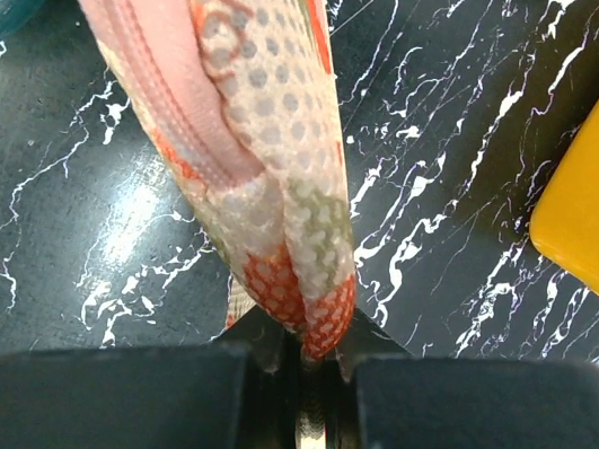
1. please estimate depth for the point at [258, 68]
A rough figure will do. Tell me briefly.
About 64 mm from the camera.
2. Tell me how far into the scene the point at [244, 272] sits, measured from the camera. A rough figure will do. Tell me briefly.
About 79 mm.
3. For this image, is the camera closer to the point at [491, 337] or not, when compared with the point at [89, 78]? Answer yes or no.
No.
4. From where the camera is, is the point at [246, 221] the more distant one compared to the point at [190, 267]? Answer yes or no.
No.
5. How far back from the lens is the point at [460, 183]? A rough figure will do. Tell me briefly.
Roughly 389 mm from the viewpoint.
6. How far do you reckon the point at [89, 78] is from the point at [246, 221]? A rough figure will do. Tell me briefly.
Estimated: 242 mm.
